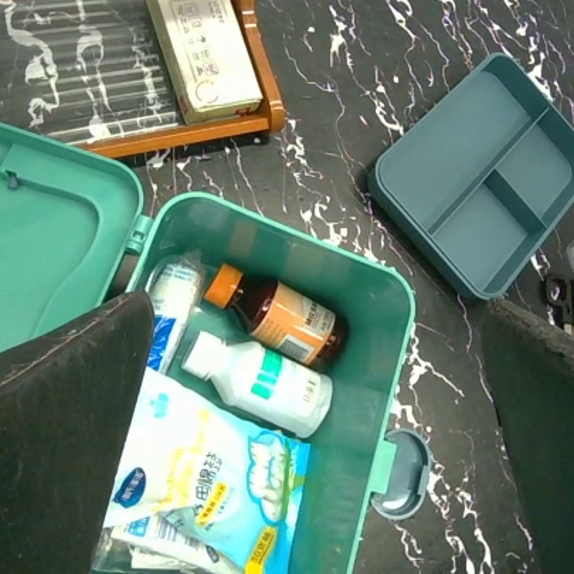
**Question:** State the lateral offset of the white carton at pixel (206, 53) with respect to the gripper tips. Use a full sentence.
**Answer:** In the left-right direction, the white carton is displaced from the claw by 0.085 metres to the left.

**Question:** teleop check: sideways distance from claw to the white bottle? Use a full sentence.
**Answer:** For the fingers to line up with the white bottle, the hand should shift 0.040 metres to the left.

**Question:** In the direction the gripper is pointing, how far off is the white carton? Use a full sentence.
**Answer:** For the fingertips to be even with the white carton, the arm must advance 0.287 metres.

